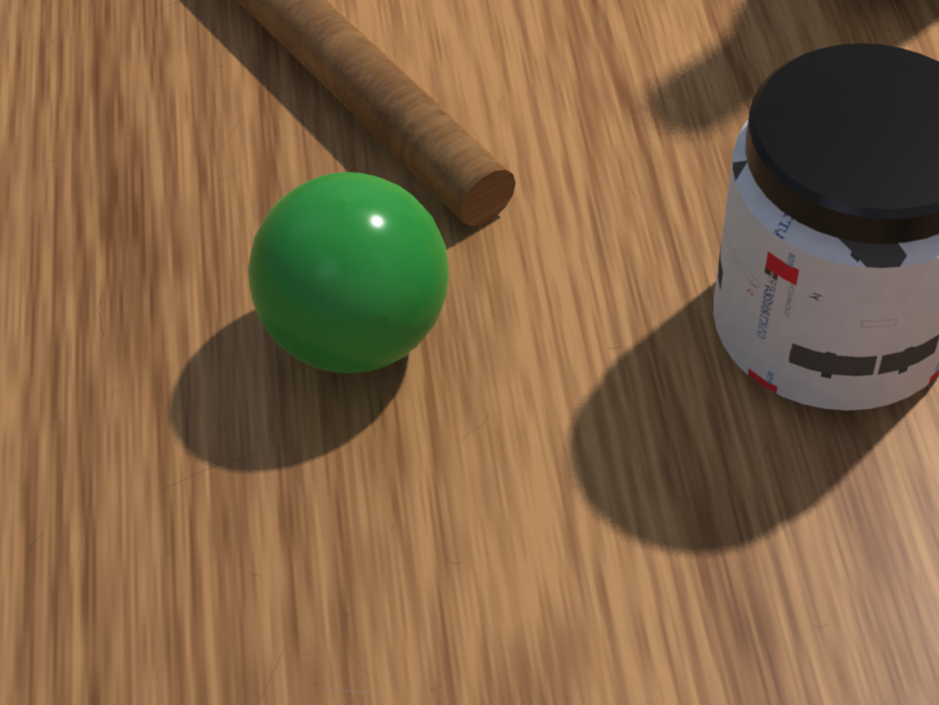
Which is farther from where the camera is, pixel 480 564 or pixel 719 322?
pixel 719 322

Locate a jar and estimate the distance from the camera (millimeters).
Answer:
(836, 229), 540 millimeters

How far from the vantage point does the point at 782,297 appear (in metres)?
0.57

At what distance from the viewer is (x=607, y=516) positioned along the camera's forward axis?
58.2 cm

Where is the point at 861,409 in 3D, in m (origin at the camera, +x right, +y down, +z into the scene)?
(0.130, 0.019, 0.599)

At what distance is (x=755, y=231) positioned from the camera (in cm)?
56.1

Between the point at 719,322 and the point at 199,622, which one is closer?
the point at 199,622

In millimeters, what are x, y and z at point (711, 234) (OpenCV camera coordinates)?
(88, -43, 657)

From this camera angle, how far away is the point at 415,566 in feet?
1.88

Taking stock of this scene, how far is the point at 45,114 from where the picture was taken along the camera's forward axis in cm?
70.3

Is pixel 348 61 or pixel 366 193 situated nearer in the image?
pixel 366 193

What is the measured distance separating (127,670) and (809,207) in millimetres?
248

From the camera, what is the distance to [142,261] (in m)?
0.66

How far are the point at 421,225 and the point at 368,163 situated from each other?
103mm

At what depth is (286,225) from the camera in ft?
1.91

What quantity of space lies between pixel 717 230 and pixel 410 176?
0.12 meters

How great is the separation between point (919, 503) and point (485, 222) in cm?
18.6

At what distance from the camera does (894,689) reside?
541 mm
